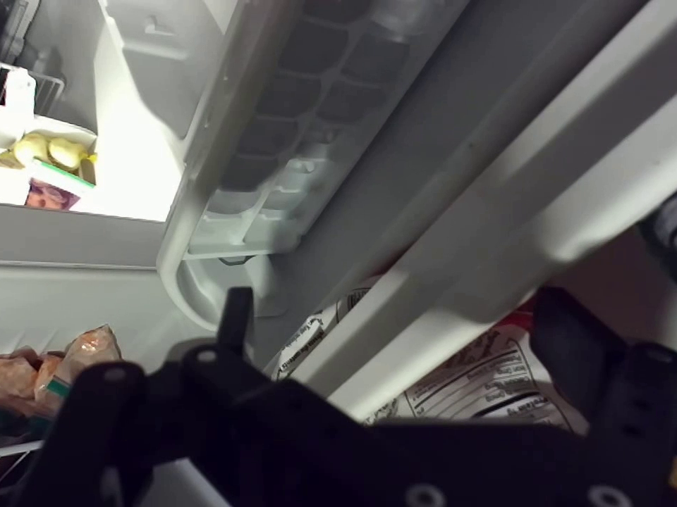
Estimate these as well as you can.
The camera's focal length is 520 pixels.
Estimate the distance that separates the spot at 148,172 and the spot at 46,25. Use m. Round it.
Approximately 0.58m.
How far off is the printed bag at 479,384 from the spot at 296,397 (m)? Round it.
Approximately 0.12m.
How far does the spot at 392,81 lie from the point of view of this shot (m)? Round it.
Approximately 0.36m.
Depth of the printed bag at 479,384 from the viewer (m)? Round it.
Approximately 0.19m.
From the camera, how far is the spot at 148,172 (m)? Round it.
Approximately 0.76m.
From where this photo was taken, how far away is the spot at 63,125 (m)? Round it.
Approximately 0.82m.
